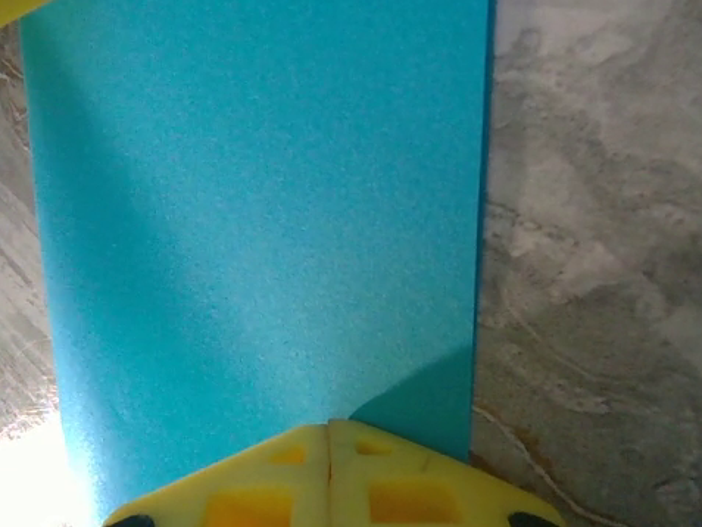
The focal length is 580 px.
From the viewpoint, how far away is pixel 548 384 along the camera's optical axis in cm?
7.2

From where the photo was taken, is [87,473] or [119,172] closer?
[119,172]

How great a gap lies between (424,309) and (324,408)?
27mm

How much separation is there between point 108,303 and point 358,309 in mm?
65

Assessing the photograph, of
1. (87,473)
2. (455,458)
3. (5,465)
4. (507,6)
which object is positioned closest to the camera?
(507,6)

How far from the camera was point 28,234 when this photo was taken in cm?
13.4

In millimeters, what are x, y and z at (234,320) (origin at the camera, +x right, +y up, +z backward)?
(-20, -10, -100)

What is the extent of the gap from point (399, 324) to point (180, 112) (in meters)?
0.050

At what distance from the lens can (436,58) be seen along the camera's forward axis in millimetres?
67

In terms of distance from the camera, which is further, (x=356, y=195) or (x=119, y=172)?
(x=119, y=172)

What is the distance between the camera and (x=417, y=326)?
0.261ft

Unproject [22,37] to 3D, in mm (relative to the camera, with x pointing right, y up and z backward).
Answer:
(-67, 46, -112)

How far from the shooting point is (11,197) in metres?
0.134

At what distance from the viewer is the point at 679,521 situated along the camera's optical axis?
0.068 m

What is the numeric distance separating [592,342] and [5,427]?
7.13 inches

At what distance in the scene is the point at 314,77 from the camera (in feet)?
0.250

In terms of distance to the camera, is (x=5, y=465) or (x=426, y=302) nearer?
(x=426, y=302)

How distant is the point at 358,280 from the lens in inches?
3.25

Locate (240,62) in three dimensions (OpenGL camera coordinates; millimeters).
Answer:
(-16, 30, -83)

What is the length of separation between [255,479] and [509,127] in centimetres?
5.3

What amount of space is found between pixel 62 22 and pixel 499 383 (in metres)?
0.099

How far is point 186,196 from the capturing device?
0.097 meters

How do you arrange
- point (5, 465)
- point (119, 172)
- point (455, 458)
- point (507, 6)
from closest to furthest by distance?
point (507, 6) → point (455, 458) → point (119, 172) → point (5, 465)
